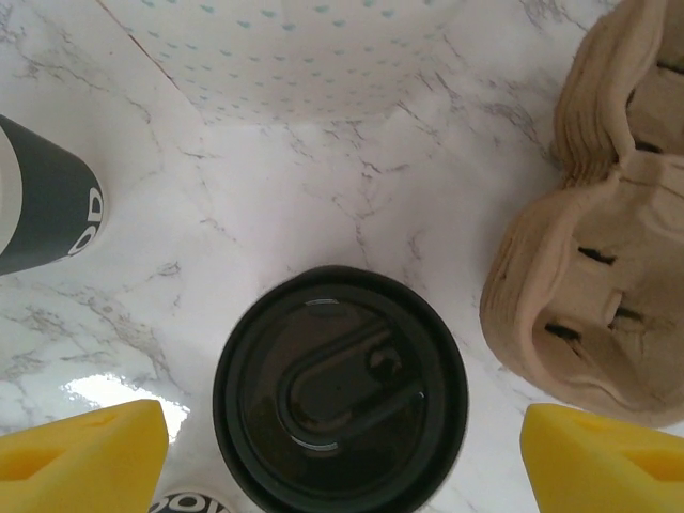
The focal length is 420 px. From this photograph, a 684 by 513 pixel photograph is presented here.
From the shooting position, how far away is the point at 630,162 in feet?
0.62

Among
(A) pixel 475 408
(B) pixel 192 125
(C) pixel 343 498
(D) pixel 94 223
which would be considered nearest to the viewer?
(C) pixel 343 498

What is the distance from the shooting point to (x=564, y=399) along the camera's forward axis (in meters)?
0.19

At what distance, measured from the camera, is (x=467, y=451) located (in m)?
0.28

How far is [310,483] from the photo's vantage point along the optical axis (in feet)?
0.42

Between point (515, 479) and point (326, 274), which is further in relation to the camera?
point (515, 479)

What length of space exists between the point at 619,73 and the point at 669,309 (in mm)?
119

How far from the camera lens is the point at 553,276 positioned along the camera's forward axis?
188 mm

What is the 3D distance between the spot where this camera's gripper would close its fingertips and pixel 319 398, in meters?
0.04

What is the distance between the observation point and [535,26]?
26.5cm

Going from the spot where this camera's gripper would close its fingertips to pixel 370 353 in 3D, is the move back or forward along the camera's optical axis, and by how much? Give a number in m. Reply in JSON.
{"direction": "forward", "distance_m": 0.040}

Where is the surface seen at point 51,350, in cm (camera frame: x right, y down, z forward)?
(-17.6, 5.5, 25.3)

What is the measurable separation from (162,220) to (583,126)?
0.771ft

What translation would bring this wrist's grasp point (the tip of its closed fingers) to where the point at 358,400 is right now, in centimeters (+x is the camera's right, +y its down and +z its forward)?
(0.5, 0.7, 3.7)

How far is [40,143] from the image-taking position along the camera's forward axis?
0.609 ft

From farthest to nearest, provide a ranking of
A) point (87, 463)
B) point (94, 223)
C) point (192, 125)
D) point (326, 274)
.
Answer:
point (192, 125), point (94, 223), point (326, 274), point (87, 463)

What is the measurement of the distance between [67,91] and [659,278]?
345 millimetres

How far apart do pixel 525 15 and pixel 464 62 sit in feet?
0.16

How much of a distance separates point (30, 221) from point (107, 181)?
9.1 cm

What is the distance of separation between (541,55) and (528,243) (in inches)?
5.71

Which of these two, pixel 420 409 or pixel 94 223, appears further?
pixel 94 223

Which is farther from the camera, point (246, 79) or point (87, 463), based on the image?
point (246, 79)

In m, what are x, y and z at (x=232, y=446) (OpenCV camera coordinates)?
(-0.037, 0.062, 0.140)

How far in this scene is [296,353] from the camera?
0.14 m

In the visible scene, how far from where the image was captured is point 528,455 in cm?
9.1

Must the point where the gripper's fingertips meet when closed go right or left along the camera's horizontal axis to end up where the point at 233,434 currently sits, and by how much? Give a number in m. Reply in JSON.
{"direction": "left", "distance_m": 0.035}

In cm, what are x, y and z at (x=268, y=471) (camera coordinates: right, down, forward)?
(-2.3, 6.7, 13.1)
